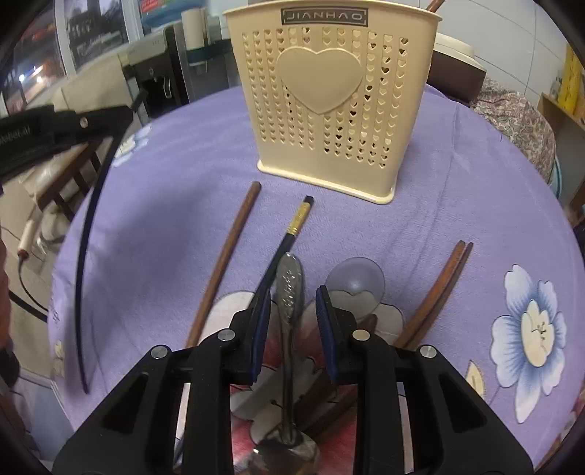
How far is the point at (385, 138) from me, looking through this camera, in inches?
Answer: about 5.3 inches
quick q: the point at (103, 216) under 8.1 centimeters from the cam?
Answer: no
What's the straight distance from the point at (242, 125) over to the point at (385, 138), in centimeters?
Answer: about 20.9 centimeters
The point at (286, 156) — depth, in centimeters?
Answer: about 18.9 centimeters
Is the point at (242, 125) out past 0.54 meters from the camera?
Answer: no
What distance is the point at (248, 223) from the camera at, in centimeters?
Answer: about 17.4 centimeters
